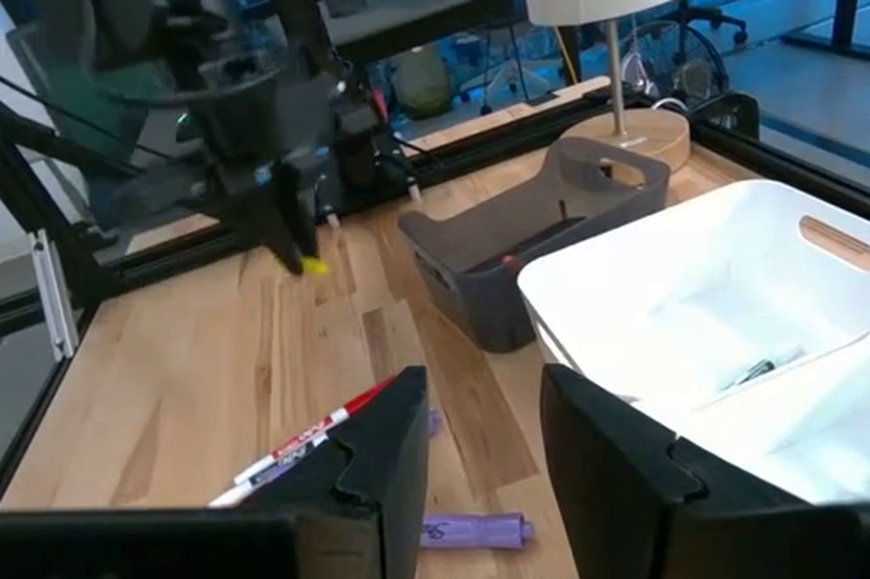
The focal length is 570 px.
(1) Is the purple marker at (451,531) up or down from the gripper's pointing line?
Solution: It's down in the gripper's frame.
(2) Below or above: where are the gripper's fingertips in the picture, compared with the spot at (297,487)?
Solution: In the picture, the gripper's fingertips are above the spot at (297,487).
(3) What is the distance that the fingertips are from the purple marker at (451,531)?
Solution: Close to 9.2 inches.
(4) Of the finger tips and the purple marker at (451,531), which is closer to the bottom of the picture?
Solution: The purple marker at (451,531) is closer to the bottom edge than the finger tips.
